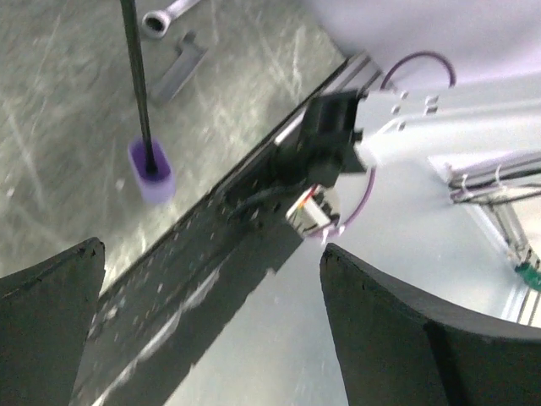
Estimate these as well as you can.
Would you say the wrench at (x=158, y=19) is left or right of the gripper?
left
What advance is still needed to bring the fingertips level with the wrench at (x=158, y=19)?
0.393 m
